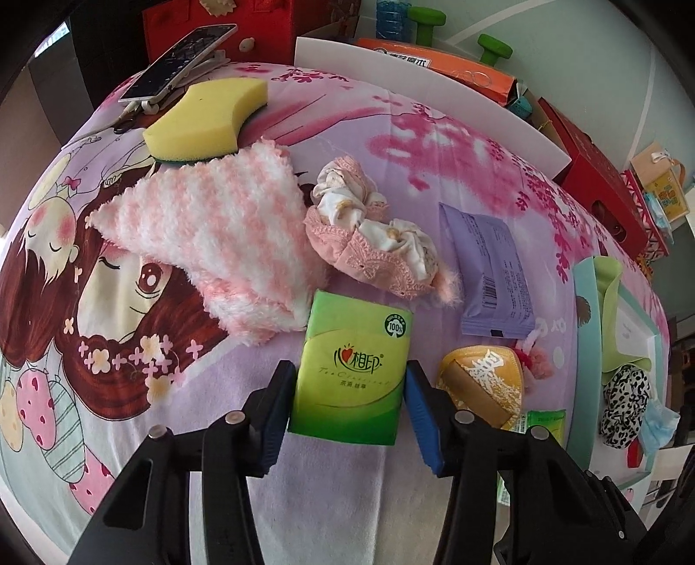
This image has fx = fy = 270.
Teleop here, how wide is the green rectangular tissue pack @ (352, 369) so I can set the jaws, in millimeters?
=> ~45 mm
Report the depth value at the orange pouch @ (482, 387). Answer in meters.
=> ~0.114 m
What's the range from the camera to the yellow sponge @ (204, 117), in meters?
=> ~0.134 m
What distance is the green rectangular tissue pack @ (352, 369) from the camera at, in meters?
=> ~0.108 m
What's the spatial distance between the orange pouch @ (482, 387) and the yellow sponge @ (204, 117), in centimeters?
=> ~23.8 cm
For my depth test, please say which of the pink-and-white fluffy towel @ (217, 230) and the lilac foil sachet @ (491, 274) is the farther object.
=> The lilac foil sachet
